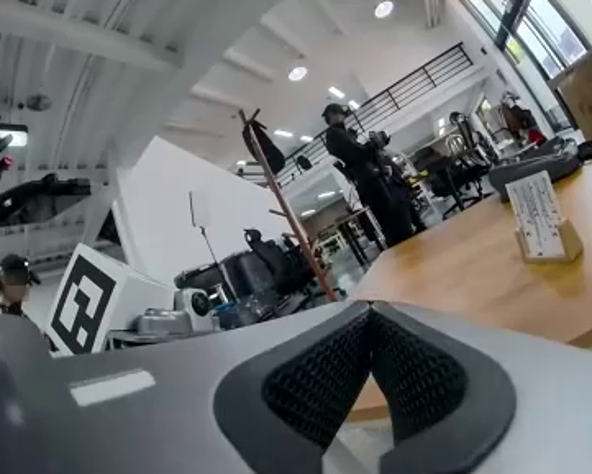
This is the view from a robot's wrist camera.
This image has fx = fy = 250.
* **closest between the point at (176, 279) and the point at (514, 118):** the point at (176, 279)
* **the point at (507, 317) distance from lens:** 0.26 m
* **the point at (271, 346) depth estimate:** 0.08 m
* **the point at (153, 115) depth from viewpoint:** 2.19 m
